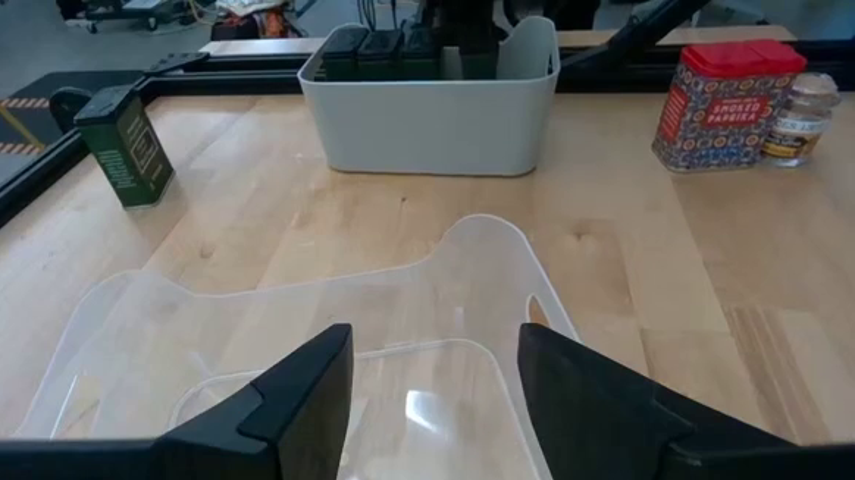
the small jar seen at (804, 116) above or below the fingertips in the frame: above
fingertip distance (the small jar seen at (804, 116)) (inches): 15
